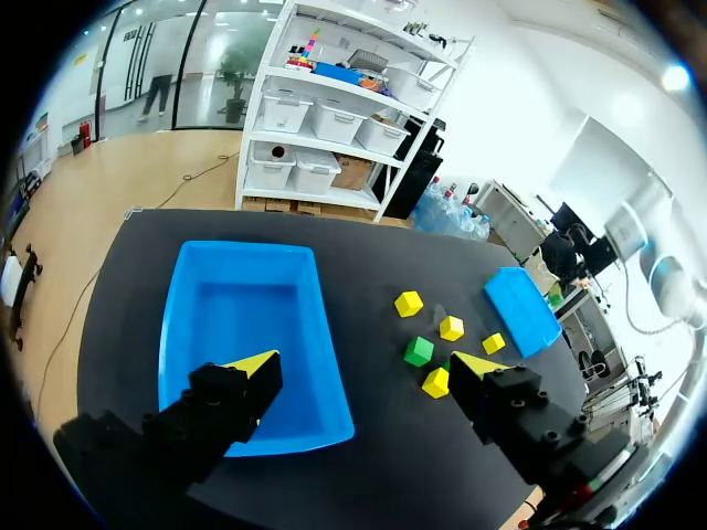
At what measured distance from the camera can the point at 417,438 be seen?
241 millimetres

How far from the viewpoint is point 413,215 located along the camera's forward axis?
210.1 cm

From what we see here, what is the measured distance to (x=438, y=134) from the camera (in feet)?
5.83

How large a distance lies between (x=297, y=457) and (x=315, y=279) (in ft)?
0.68

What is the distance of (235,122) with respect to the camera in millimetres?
2056

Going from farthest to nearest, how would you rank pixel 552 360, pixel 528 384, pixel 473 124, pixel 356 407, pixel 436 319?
1. pixel 473 124
2. pixel 552 360
3. pixel 436 319
4. pixel 356 407
5. pixel 528 384

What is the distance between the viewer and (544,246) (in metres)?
1.38

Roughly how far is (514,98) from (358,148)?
6.249ft

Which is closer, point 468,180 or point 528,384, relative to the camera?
point 528,384

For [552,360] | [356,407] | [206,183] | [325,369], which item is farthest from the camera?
[206,183]

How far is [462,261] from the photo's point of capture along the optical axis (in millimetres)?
585

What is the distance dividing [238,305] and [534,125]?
125.11 inches

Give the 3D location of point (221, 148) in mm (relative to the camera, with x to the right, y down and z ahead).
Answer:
(-1424, -1214, 1766)

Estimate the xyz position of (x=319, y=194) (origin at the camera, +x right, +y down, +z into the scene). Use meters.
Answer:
(-0.316, -0.535, 1.577)

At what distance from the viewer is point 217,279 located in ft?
0.89

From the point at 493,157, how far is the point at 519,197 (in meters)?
0.56

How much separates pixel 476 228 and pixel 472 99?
1.25m

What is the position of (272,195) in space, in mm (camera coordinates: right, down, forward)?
(-615, -496, 1418)

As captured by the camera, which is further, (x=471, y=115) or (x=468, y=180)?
(x=468, y=180)

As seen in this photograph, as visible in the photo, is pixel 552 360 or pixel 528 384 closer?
pixel 528 384

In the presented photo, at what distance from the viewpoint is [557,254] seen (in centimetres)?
121.5

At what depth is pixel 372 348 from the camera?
1.029 feet

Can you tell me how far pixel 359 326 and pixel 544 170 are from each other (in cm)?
356.9
